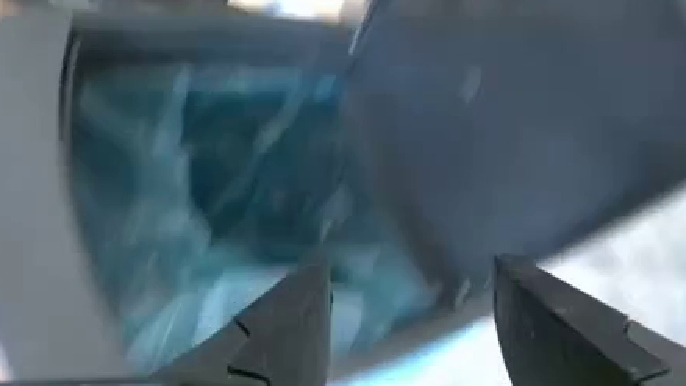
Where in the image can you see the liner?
[186, 213]

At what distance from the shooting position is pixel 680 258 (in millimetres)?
2455

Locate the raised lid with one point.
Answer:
(530,88)

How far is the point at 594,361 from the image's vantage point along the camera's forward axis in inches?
2.61

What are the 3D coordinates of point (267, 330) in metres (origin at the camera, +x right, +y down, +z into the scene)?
(-0.010, 0.019, 0.071)

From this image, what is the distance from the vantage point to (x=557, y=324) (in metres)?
0.076

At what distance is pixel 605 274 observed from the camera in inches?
85.37

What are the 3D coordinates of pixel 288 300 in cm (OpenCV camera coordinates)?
(-0.9, 1.7, 8.1)

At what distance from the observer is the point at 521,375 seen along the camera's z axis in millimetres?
89

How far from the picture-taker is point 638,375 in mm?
59

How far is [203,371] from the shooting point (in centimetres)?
6.1

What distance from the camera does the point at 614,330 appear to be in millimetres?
70
